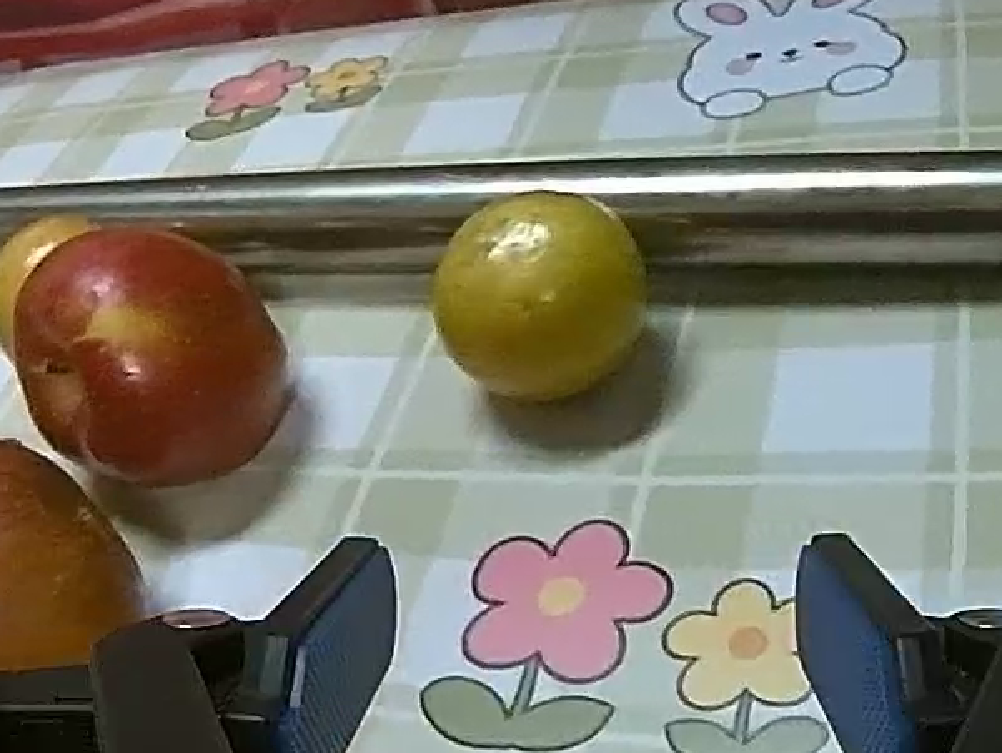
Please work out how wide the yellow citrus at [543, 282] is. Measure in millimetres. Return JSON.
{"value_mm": 49}
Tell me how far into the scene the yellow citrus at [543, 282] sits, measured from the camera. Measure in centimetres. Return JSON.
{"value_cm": 27.3}
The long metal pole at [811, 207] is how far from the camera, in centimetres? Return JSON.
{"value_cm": 29.7}
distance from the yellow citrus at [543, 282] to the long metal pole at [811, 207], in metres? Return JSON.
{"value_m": 0.070}
